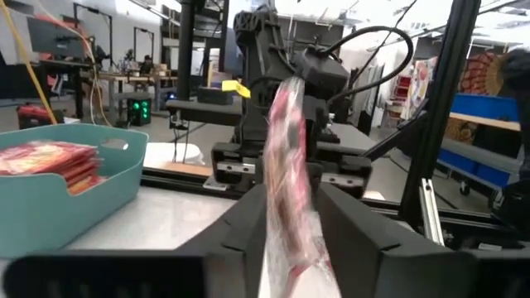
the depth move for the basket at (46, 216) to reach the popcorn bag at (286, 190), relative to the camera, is closer
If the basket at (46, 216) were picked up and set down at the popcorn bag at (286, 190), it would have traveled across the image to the right.
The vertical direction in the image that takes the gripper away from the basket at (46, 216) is up.
